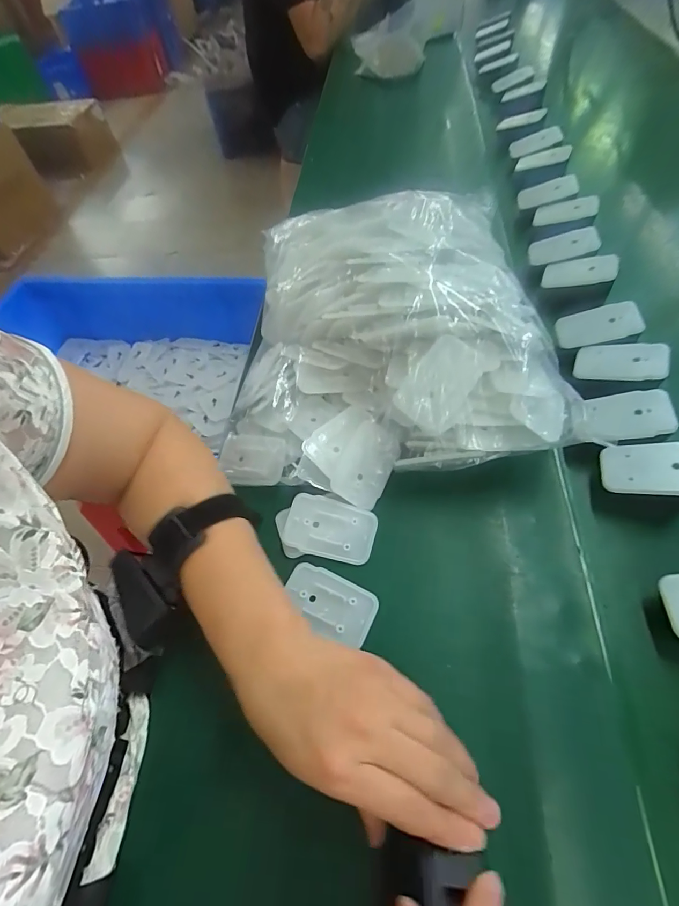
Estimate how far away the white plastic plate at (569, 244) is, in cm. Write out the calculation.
Opposite edges: (528, 257), (599, 237)
Actual size ~ 8.3 cm
Apparent size = sqrt((599 - 528)**2 + (257 - 237)**2) = 74 px
Focal length ~ 430 px
Depth = focal length * actual size / apparent size = 430 * 8.3 / 74 = 48.2 cm
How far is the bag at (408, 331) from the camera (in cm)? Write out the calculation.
Opposite edges: (226, 440), (596, 440)
Actual size ~ 33.5 cm
Apparent size = 596 - 226 = 370 px
Depth = focal length * actual size / apparent size = 430 * 33.5 / 370 = 38.9 cm
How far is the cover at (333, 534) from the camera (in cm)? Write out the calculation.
Opposite edges: (276, 521), (374, 538)
Actual size ~ 7.8 cm
Apparent size = sqrt((374 - 276)**2 + (538 - 521)**2) = 99 px
Depth = focal length * actual size / apparent size = 430 * 7.8 / 99 = 33.9 cm
